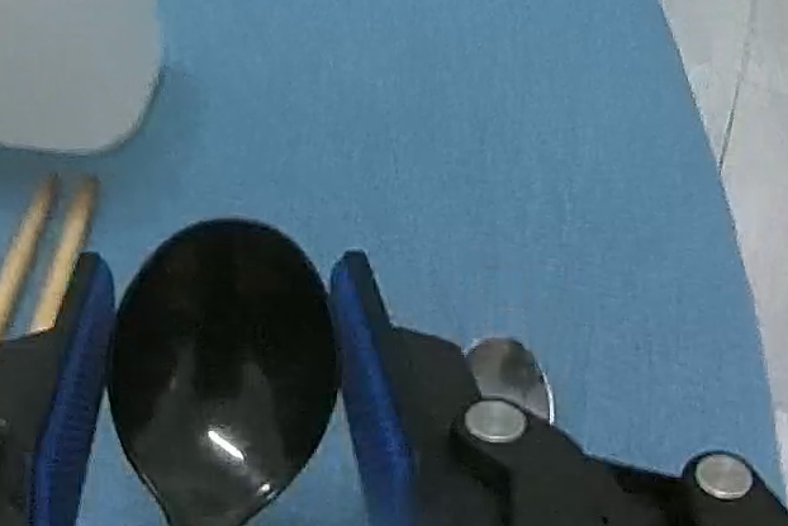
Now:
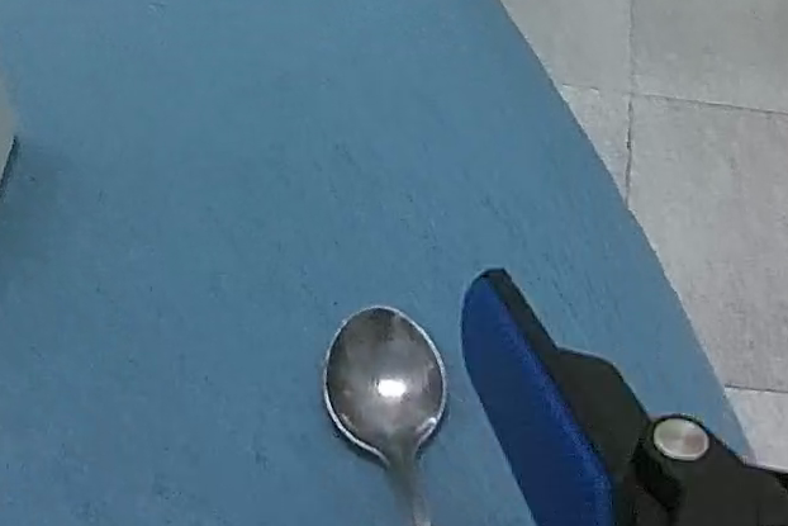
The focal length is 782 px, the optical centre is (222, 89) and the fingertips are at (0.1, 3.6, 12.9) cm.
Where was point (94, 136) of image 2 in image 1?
[241, 71]
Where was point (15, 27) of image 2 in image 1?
out of view
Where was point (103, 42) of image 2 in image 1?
out of view
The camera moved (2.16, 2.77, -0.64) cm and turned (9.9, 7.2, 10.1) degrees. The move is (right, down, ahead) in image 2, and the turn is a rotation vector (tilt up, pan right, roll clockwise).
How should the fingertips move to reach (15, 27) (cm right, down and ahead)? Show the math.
In image 1: out of view, so can't triangulate
Depth by eye: about 34.9 cm
Right of the camera: about -9.5 cm
Down from the camera: about -2.8 cm
Offset = (right, down, depth) - fingertips = (-9.5, -2.8, 34.9) - (0.1, 3.6, 12.9) = (-9.6, -6.4, 22.0) cm
Between the fingers? no
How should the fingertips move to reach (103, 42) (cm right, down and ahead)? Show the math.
In image 1: out of view, so can't triangulate
Depth by eye: about 32.3 cm
Right of the camera = (x - centre x) * depth / focal length = (103 - 222) * 32.3 / 782 = -4.9 cm
Down from the camera = (y - centre y) * depth / focal length = (42 - 89) * 32.3 / 782 = -1.9 cm
Offset = (right, down, depth) - fingertips = (-4.9, -1.9, 32.3) - (0.1, 3.6, 12.9) = (-5.0, -5.5, 19.4) cm
Between the fingers? no
